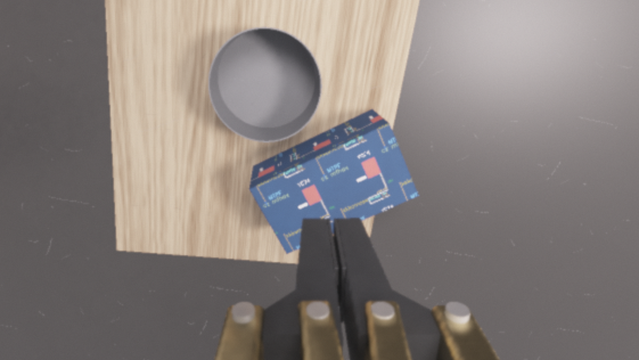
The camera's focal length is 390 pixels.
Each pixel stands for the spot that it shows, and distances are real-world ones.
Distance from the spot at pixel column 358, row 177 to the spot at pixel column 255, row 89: 12.7 centimeters
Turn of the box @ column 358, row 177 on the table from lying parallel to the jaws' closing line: 25 deg
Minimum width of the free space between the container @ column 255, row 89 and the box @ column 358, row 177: 2.3 centimeters
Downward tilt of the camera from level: 68 deg
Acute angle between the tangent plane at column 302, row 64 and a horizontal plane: 0 deg
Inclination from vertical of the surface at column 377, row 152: 90 deg
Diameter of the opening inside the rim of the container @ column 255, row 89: 9.2 centimeters
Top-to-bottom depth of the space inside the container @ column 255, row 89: 4.7 centimeters
